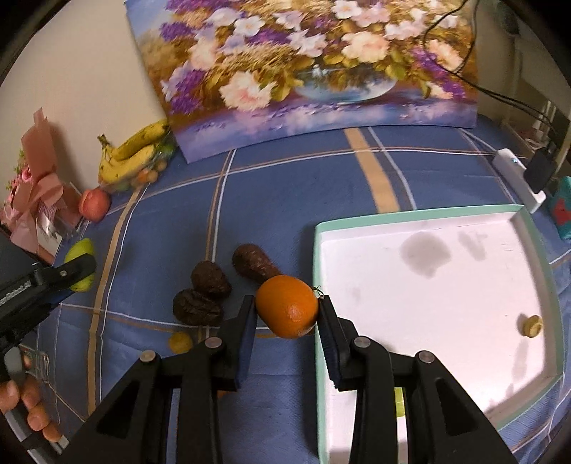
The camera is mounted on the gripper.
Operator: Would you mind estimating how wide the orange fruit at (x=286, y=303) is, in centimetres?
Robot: 2.9 centimetres
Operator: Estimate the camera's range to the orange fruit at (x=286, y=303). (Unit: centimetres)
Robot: 10.2 centimetres
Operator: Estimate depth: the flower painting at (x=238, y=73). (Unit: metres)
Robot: 0.256 metres
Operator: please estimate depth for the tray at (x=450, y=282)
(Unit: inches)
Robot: 6.7 inches
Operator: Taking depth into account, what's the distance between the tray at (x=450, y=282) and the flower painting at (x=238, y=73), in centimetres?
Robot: 39.5 centimetres
